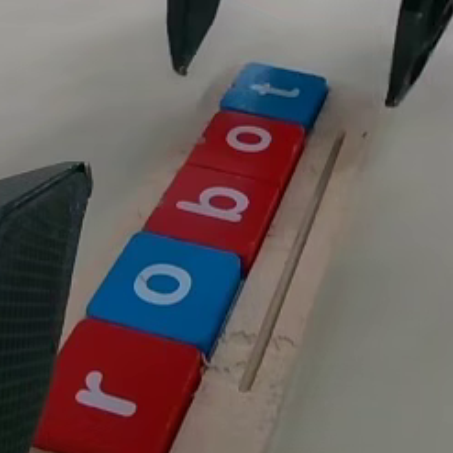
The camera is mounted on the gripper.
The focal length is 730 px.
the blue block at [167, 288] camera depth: 16.4cm
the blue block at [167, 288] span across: 2.9cm
